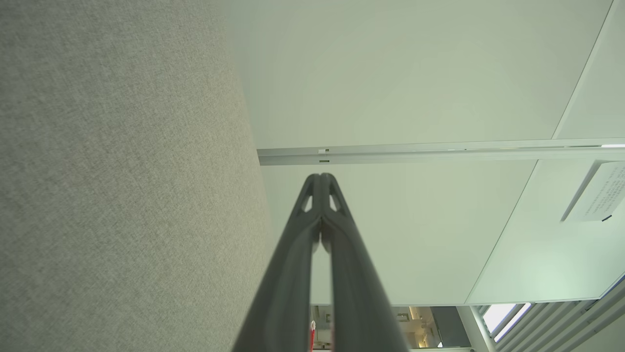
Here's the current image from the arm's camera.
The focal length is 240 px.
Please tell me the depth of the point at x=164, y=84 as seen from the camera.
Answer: The depth is 205 mm.
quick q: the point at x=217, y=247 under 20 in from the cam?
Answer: yes
